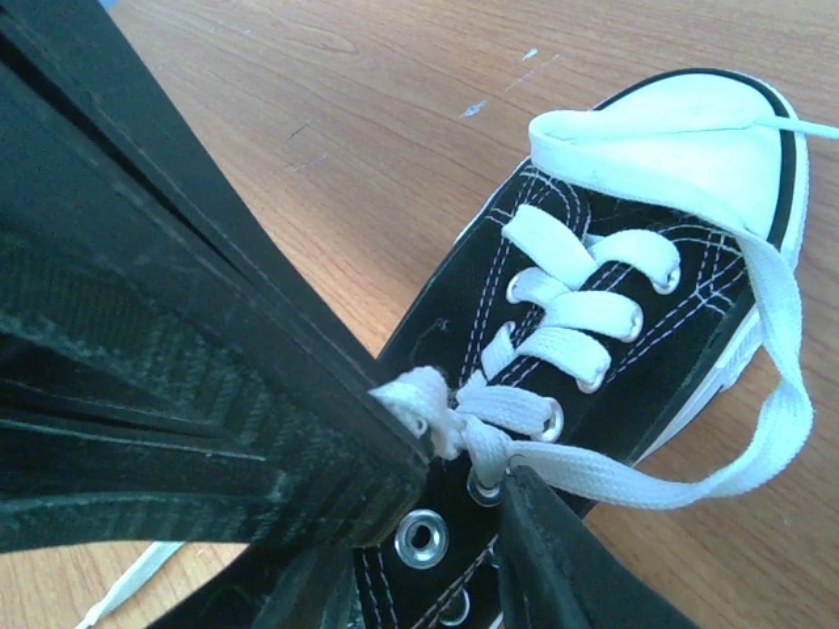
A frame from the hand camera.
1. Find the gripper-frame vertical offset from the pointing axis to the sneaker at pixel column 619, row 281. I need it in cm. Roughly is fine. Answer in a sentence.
Seen from the wrist camera, the sneaker at pixel column 619, row 281 sits off the gripper axis vertically, at 3 centimeters up.
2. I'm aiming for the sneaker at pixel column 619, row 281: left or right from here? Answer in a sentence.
To reach the sneaker at pixel column 619, row 281, the hand has to go right.
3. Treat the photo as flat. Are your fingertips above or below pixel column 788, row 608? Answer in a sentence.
The fingertips appear above pixel column 788, row 608 in the photo.
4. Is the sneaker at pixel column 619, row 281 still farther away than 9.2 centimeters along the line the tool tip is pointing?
no
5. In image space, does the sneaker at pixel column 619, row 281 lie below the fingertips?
No.
